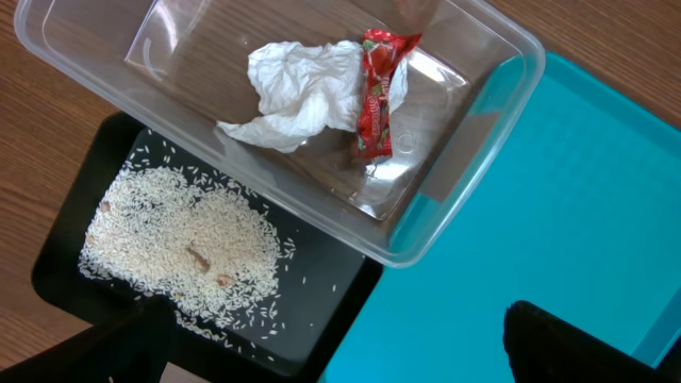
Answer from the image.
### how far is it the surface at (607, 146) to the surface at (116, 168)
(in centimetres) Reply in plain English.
That's roughly 47.1 centimetres.

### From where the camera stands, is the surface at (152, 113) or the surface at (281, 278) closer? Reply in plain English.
That would be the surface at (152, 113).

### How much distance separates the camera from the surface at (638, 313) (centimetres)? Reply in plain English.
About 35.5 centimetres.

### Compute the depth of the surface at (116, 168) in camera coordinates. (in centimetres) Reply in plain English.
About 32.1 centimetres.

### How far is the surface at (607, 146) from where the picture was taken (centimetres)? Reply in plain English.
33.4 centimetres, roughly.

